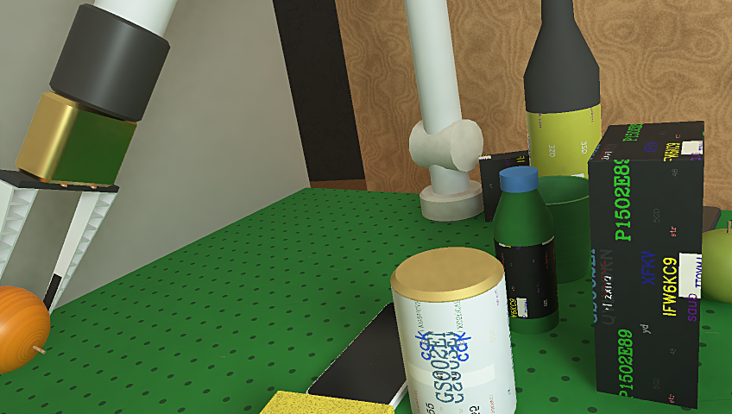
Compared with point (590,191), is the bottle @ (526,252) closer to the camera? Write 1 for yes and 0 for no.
0
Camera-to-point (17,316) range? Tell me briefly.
Its depth is about 42.0 cm.
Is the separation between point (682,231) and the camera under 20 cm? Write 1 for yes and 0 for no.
0
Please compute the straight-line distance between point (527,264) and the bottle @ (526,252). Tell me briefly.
Looks like 1.1 cm.
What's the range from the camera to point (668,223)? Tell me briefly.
Roughly 32.7 cm.
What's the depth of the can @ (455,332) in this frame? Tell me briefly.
Estimated at 33.6 cm.
